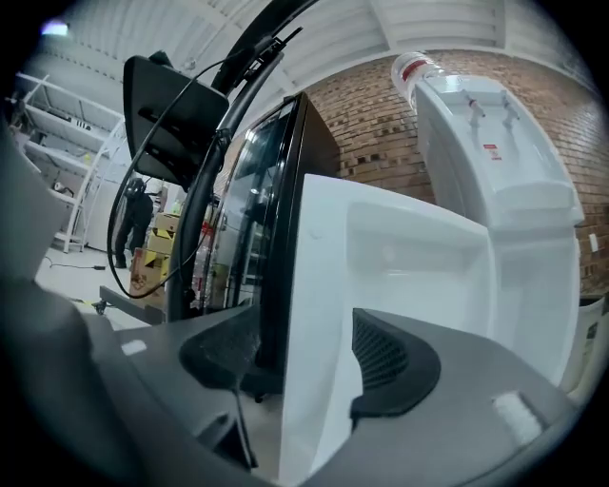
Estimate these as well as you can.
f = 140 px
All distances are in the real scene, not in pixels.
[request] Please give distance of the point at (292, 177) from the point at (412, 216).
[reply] 32.4 centimeters.
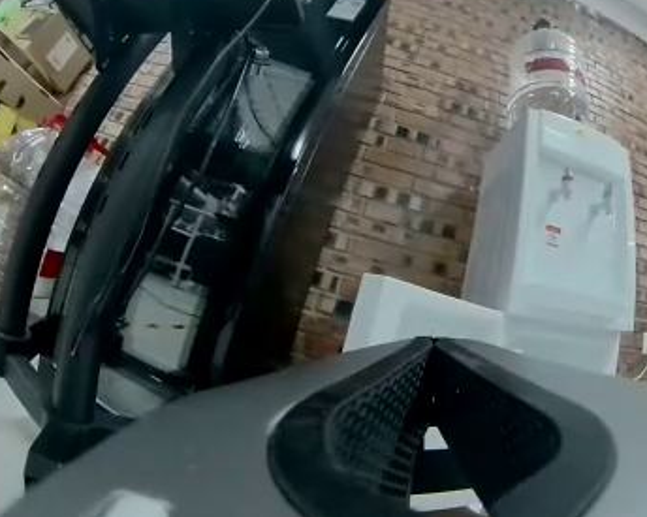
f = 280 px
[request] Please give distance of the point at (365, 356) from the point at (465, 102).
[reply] 106.8 centimeters.
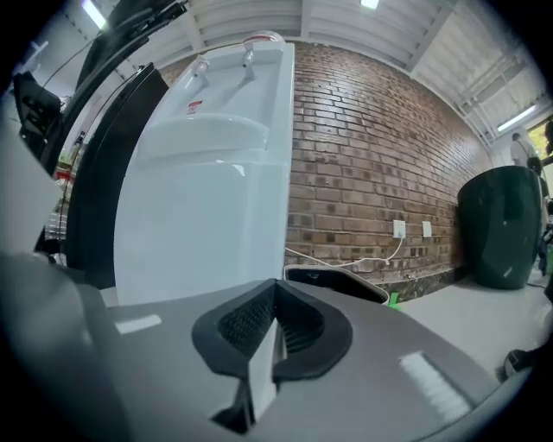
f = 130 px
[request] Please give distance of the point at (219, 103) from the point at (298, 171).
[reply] 41.3 centimeters.
